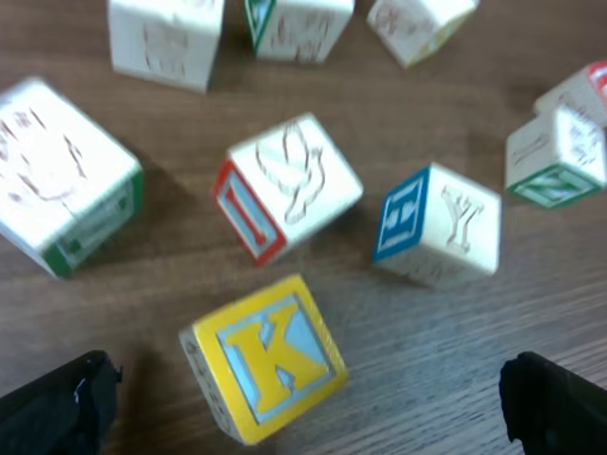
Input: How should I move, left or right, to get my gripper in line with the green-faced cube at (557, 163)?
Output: right
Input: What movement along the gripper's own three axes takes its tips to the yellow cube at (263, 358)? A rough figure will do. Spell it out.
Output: one centimetre left, then zero centimetres up, then zero centimetres forward
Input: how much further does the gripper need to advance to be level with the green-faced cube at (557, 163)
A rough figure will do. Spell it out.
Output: nine centimetres
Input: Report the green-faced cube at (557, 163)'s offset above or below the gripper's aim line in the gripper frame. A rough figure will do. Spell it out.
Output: two centimetres up
